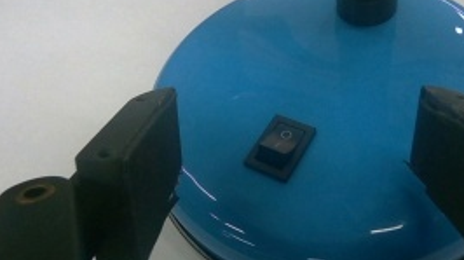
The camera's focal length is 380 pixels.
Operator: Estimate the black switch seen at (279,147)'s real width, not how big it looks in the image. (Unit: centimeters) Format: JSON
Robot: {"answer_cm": 1.4}
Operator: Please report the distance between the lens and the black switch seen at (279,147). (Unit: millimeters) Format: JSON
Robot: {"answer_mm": 118}
